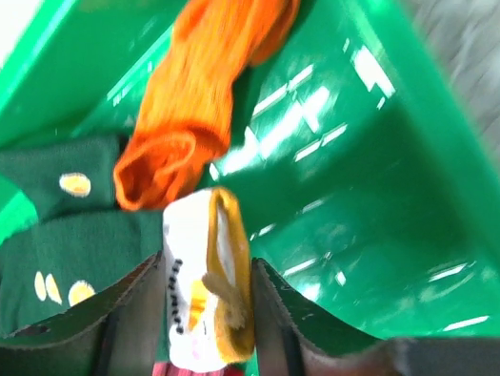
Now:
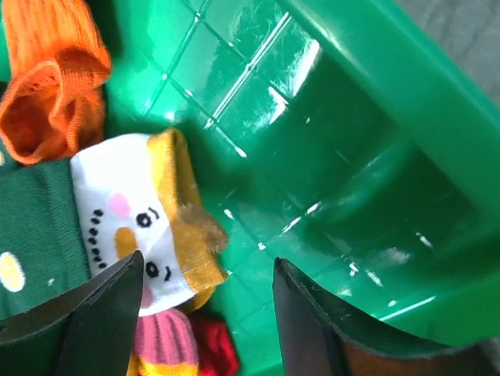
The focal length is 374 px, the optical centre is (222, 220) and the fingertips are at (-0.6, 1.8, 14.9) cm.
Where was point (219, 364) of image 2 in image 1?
out of view
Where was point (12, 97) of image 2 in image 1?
[139, 155]
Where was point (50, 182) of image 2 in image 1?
[144, 230]
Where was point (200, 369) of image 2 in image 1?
out of view
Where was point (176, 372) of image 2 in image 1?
out of view
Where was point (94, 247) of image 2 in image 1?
[173, 293]
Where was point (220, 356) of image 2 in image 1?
out of view
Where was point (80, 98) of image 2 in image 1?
[188, 165]
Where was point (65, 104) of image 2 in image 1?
[178, 167]
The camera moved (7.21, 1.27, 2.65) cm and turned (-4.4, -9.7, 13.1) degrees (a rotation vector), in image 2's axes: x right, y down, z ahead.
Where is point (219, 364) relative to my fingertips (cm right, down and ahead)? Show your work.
Same point in image 1: out of view, so can't triangulate
Estimated depth ≈ 21.6 cm
Right of the camera = (x - centre x) · depth / focal length = (219 - 222) · 21.6 / 374 = -0.2 cm
Down from the camera = (y - centre y) · depth / focal length = (364 - 220) · 21.6 / 374 = 8.3 cm
From the fingertips = (right, down, depth) - fingertips = (-0.2, 8.3, 21.6) - (-0.6, 1.8, 14.9) = (0.4, 6.5, 6.7) cm
Would closing now pinch that exact spot? no
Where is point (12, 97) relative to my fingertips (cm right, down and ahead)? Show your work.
Same point in image 1: (139, 155)
Lens distortion: small
With the camera's turn undone = (139, 155) rotated by (4.4, 9.7, -13.1) degrees = (187, 141)
Parallax in x = 187 - 12 = 175 px
Pixels from centre = 187 - 222 = -35 px
Depth = (focal length · move right - pixels from centre · move ahead) / parallax = (374 · 7.21 - (-35) · 2.65) / 175 = (2696.54 - (-92.75)) / 175 = 2789.29 / 175 = 15.9 cm
Right of the camera = (x - centre x) · depth / focal length = (12 - 222) · 15.9 / 374 = -8.9 cm
Down from the camera = (y - centre y) · depth / focal length = (97 - 220) · 15.9 / 374 = -5.2 cm
From the fingertips = (right, down, depth) - fingertips = (-8.9, -5.2, 15.9) - (-0.6, 1.8, 14.9) = (-8.3, -7.0, 1.0) cm
Would closing now pinch that exact spot? no
